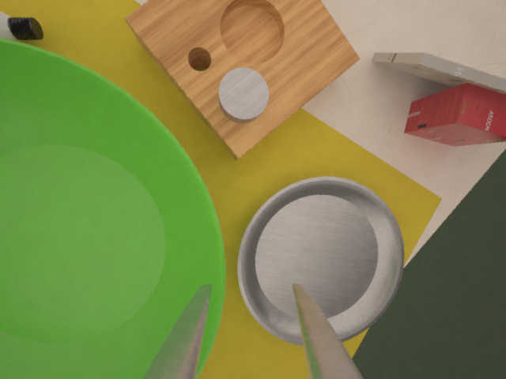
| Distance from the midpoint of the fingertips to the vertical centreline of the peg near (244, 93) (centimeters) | 12.0 |
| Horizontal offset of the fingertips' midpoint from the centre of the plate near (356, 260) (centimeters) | 7.3 |
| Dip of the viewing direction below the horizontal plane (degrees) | 81 |
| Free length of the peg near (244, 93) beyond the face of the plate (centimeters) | 1.7 |
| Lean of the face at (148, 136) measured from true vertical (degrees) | 35 |
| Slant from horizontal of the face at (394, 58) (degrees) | 90 |
